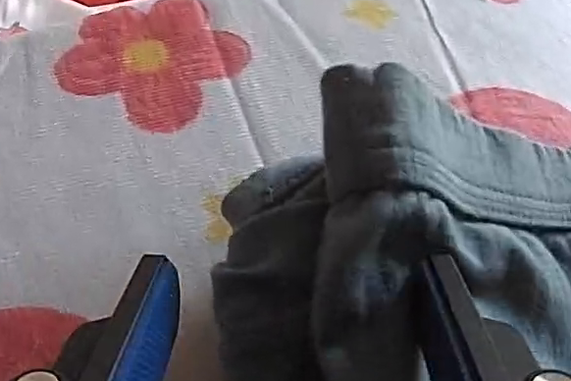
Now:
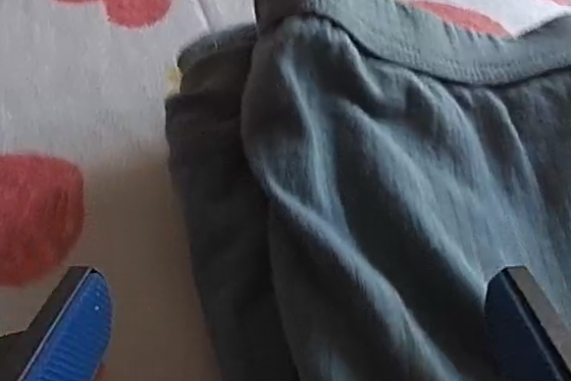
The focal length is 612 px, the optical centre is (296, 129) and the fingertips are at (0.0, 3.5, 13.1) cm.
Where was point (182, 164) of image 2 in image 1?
[239, 362]
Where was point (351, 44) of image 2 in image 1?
[448, 212]
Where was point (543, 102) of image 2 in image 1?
out of view
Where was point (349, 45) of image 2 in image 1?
[446, 214]
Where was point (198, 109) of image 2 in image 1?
[258, 293]
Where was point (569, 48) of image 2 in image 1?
out of view
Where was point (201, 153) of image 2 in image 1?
[263, 352]
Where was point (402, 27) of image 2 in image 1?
[495, 167]
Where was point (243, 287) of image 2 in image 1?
out of view
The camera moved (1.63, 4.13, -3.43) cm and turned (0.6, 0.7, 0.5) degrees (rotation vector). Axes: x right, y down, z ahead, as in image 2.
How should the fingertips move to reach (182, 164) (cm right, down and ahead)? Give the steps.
Match in image 1: (239, 362)
Lens distortion: large, but it mostly cancels out here
With the camera's turn undone = (239, 362) rotated by (-0.6, -0.7, -0.5) degrees = (233, 370)
Disparity in y = 370 - 164 = 206 px
Pixels from centre = 370 - 129 = 241 px
Depth = (focal length * move down - pixels from centre * move ahead) / disparity = (612 * 4.13 - 241 * (-3.43)) / 206 = (2527.56 - (-826.63)) / 206 = 3354.19 / 206 = 16.3 cm
Right of the camera = (x - centre x) * depth / focal length = (182 - 296) * 16.3 / 612 = -3.0 cm
Down from the camera = (y - centre y) * depth / focal length = (164 - 129) * 16.3 / 612 = 0.9 cm
Offset = (right, down, depth) - fingertips = (-3.0, 0.9, 16.3) - (0.0, 3.5, 13.1) = (-3.0, -2.6, 3.2) cm
Between the fingers? no
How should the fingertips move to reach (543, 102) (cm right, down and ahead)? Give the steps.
Match in image 1: out of view, so can't triangulate
Depth by eye: about 15.9 cm
Right of the camera: about 6.8 cm
Down from the camera: about -0.7 cm
Offset = (right, down, depth) - fingertips = (6.8, -0.7, 15.9) - (0.0, 3.5, 13.1) = (6.8, -4.2, 2.8) cm
Between the fingers? no
